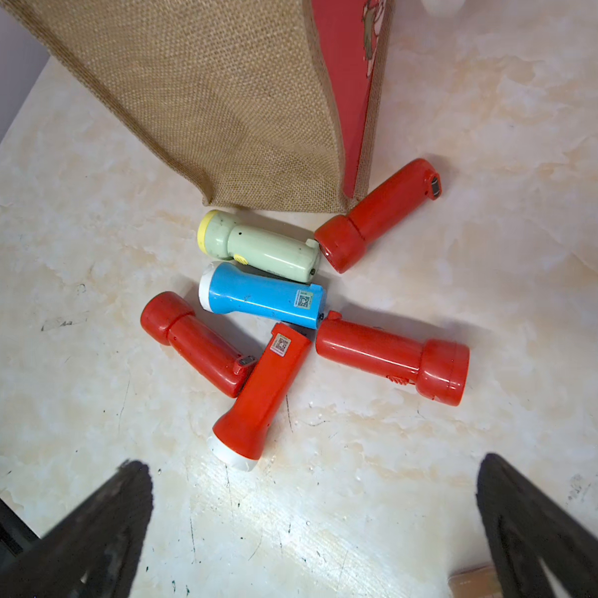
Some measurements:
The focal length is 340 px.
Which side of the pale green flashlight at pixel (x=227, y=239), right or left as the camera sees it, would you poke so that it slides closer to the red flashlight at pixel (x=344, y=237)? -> left
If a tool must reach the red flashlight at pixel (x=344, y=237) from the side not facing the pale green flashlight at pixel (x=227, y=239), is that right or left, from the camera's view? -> right
